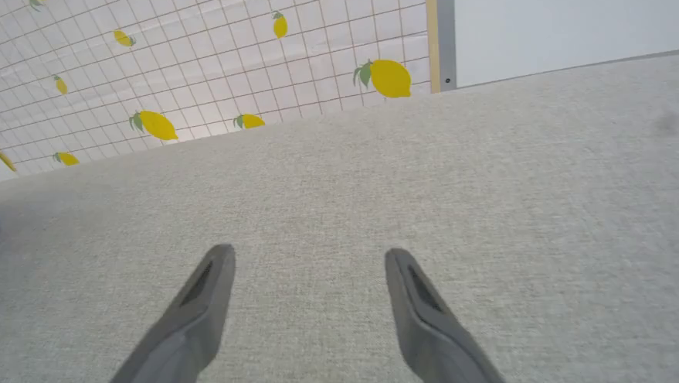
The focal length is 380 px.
Is the gap between the camera and the spot at pixel (130, 229) smaller than 10 centimeters? Yes or no?
=> no
Guess how far the spot at pixel (20, 40) is from the lens. In centimeters, please. Leave out the unit.
=> 82.7
Tell me how far into the scene the spot at pixel (47, 132) sits, measured from the camera. In centimeters, please. Leave out the unit.
=> 97.3
The spot at pixel (130, 229) and the spot at pixel (47, 132): distance in centimeters? Leave out the unit.
=> 97.8
